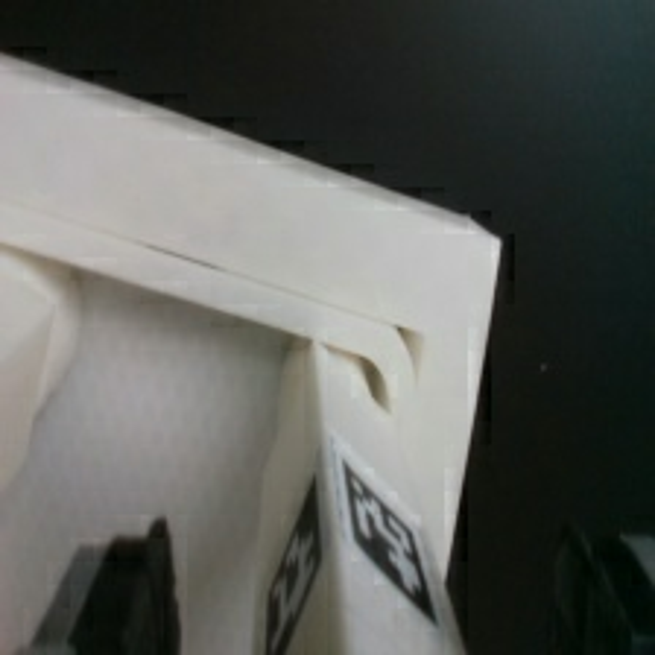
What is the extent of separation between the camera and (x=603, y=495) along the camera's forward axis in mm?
196

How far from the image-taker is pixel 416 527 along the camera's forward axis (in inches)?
4.39

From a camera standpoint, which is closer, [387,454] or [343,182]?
[387,454]

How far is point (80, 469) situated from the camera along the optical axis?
17.0cm

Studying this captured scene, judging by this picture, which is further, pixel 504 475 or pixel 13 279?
pixel 504 475

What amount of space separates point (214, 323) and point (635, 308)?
0.540ft

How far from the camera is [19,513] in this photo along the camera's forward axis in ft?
0.56

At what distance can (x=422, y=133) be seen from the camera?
0.17 meters

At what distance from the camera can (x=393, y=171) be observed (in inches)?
6.62

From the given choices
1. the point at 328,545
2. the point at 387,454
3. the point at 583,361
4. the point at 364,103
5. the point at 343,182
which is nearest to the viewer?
the point at 328,545

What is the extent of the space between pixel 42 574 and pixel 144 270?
0.09 metres

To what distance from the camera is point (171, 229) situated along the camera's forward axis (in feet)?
0.44

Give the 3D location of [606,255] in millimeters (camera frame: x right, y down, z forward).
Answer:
(107, -15, 180)

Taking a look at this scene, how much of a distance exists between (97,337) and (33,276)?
0.03m

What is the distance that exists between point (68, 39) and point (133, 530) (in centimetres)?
10.0

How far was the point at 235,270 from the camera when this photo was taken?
13.8cm

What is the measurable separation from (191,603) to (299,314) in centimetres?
8.8

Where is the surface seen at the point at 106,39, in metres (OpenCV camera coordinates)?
(-0.074, -0.053, 0.153)

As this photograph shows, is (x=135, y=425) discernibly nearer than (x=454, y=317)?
No

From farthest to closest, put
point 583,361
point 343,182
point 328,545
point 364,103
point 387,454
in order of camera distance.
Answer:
point 583,361 → point 364,103 → point 343,182 → point 387,454 → point 328,545

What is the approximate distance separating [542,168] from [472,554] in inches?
3.61

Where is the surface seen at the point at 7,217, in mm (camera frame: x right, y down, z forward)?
(-91, -16, 130)

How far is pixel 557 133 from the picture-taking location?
0.17 m
